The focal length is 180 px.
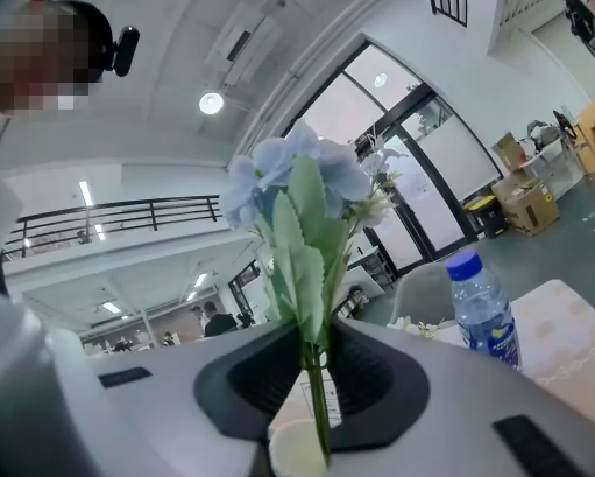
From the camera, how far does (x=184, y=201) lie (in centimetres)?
364.7

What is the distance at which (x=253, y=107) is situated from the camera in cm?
410.2

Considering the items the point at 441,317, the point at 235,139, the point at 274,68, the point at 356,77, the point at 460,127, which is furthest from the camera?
the point at 235,139

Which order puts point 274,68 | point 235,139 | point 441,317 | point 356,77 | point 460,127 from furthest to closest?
point 235,139 > point 274,68 > point 356,77 > point 460,127 > point 441,317

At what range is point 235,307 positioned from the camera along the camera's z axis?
7.062 metres

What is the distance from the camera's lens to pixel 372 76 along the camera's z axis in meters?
2.616

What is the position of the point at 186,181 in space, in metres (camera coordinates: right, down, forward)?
(-2.808, -1.403, 3.958)

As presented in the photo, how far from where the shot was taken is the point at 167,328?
5.372 m

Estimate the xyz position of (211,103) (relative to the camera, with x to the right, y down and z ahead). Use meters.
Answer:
(-1.942, -2.906, 3.064)

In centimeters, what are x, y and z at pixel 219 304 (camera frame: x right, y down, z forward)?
(-338.9, 287.0, 713.1)

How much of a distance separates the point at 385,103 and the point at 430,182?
1784mm

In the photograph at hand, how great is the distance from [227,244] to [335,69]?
479.4 cm

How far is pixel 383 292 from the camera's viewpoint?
2855 millimetres

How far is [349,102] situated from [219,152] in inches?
156.55

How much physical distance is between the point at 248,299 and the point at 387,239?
5.502 metres

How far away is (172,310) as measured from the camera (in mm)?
5778

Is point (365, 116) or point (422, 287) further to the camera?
point (365, 116)

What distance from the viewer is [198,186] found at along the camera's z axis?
4.105m

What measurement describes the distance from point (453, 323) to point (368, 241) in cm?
300.9

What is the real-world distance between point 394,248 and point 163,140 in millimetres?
6169

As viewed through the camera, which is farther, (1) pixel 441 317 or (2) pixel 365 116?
(2) pixel 365 116

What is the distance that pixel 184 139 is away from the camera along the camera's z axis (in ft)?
13.650

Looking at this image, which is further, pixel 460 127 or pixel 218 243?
pixel 218 243
